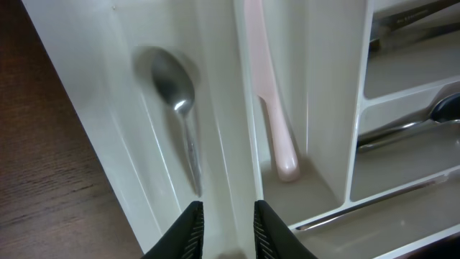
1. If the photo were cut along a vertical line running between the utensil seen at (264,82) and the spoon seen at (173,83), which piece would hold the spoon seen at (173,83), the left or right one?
Left.
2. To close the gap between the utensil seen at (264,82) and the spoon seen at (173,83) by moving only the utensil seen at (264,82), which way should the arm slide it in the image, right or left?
Left.
